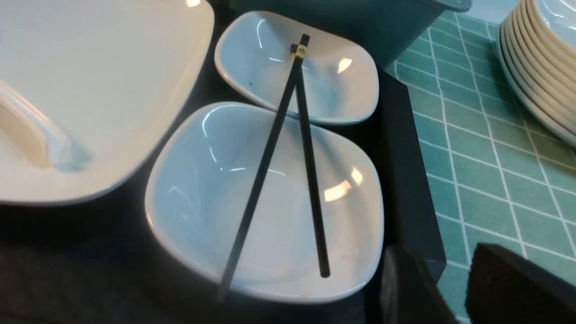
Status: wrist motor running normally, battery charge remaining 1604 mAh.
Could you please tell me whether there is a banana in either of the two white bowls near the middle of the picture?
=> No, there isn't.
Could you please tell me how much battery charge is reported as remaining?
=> 1604 mAh
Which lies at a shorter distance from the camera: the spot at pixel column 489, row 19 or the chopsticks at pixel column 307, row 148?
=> The chopsticks at pixel column 307, row 148
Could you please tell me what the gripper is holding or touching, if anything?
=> The gripper does not appear to be holding anything.
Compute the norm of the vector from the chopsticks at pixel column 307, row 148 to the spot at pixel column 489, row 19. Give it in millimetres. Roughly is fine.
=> 490 mm
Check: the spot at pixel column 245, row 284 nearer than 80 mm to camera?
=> Nope
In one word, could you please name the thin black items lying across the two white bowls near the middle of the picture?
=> Chopsticks
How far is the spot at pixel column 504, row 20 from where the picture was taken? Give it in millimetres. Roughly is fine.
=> 492 mm
